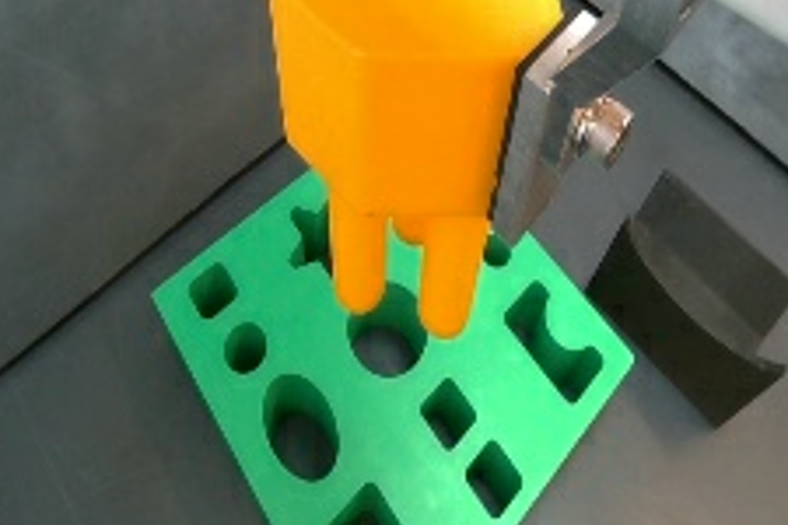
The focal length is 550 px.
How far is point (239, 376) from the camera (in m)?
0.334
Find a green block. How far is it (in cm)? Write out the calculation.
Location: (369, 439)
Endpoints: (258, 498), (556, 266)
Size in the image = sqrt((556 - 258)^2 + (498 - 266)^2) = 378 px
Physical size: about 22.7 cm
Distance from the camera = focal length * physical size / size in the image = 550 * 22.7 / 378 = 33.0 cm
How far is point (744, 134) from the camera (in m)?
0.534
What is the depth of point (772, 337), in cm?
43.4
